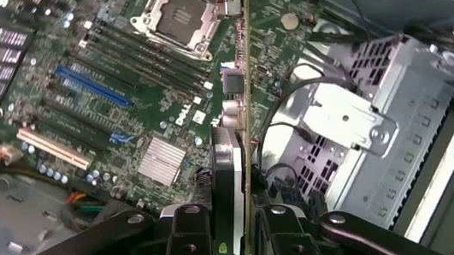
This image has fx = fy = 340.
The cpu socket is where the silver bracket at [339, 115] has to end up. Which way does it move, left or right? Left
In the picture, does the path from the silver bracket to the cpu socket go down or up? Up
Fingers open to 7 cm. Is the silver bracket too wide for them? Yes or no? No
